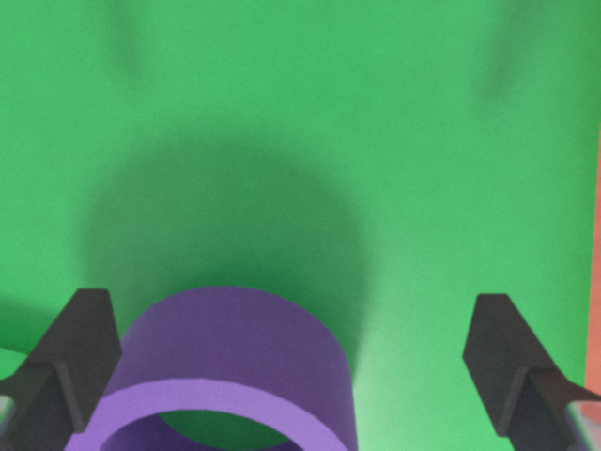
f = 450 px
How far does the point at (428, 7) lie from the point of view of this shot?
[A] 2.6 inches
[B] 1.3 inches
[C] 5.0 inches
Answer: C
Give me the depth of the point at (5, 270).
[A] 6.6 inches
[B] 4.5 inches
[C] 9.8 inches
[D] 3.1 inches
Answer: A
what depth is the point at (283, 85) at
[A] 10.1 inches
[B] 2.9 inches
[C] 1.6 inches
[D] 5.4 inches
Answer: D
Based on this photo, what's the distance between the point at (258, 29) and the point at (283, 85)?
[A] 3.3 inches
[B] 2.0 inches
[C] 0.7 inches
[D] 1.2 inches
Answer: C
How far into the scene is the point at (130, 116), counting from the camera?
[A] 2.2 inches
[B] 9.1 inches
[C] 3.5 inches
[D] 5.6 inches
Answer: D
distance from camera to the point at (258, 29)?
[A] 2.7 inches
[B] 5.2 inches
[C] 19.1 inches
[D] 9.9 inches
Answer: B
